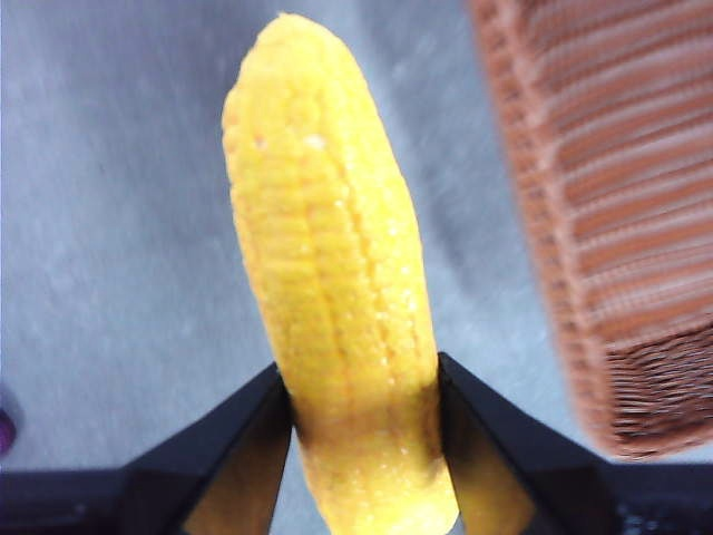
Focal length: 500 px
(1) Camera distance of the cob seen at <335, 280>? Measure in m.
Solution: approximately 0.151 meters
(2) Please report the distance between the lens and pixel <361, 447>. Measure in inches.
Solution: approximately 6.4 inches
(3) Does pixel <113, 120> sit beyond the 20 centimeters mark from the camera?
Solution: yes
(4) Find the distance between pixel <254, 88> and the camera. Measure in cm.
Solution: approximately 14.4 centimeters
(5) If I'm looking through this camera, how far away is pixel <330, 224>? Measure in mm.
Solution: approximately 147 millimeters
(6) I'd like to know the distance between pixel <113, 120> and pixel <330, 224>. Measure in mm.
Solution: approximately 331 millimeters
